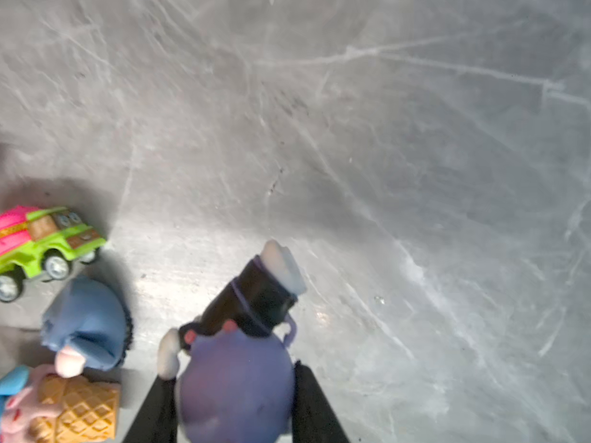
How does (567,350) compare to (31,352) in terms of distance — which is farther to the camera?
(567,350)

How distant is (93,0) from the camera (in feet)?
0.420

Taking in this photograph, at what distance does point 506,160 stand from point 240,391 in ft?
0.530

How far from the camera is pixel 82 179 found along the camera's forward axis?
14.5cm

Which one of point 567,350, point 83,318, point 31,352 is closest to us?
point 83,318

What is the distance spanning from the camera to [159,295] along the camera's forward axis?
0.537 ft

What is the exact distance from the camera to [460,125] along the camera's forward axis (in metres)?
0.167

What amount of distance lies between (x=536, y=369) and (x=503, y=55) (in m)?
0.152

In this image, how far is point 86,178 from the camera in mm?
145

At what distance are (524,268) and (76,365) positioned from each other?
225 mm

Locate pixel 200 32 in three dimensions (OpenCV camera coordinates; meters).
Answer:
(-0.044, -0.082, 0.139)

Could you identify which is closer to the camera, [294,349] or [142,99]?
[142,99]

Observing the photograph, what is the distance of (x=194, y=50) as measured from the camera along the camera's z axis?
14.0 centimetres

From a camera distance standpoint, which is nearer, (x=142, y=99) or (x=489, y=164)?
(x=142, y=99)

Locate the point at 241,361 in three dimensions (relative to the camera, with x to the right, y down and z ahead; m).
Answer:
(-0.014, 0.032, 0.080)

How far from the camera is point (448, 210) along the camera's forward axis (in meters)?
0.176

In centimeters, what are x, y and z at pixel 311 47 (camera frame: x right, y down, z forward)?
(0.6, -7.5, 14.8)

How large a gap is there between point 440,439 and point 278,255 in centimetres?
17.9

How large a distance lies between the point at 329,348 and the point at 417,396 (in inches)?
2.21

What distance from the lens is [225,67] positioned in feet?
0.472

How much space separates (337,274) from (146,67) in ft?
0.441

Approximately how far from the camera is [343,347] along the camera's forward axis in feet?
0.609

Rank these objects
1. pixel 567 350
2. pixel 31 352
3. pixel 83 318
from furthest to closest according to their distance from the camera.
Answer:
pixel 567 350 → pixel 31 352 → pixel 83 318
